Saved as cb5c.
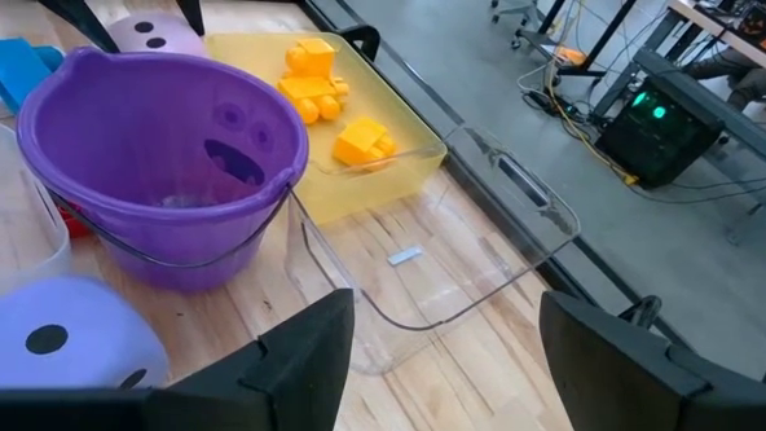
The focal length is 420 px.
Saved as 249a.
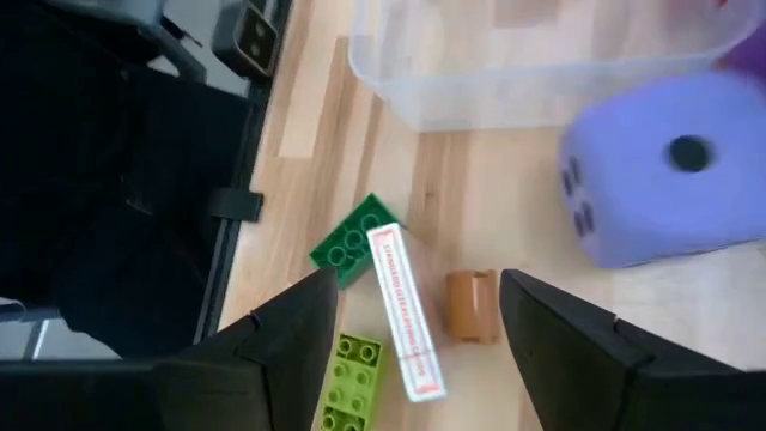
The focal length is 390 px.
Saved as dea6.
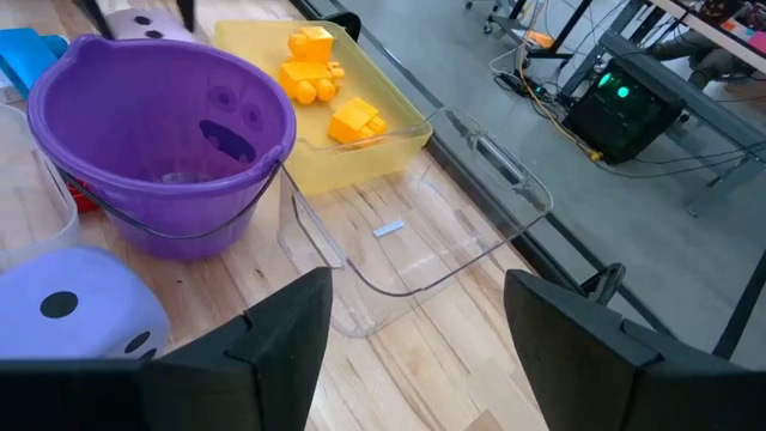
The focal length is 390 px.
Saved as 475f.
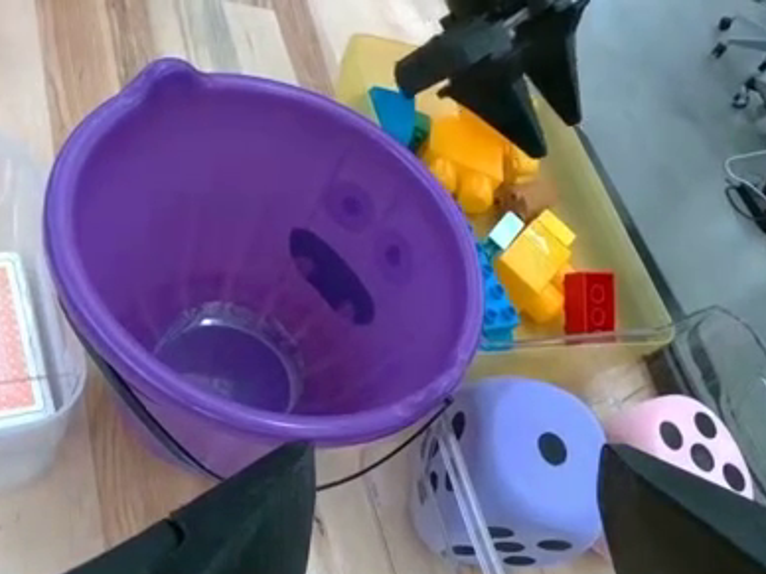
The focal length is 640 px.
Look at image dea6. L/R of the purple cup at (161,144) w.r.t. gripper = left
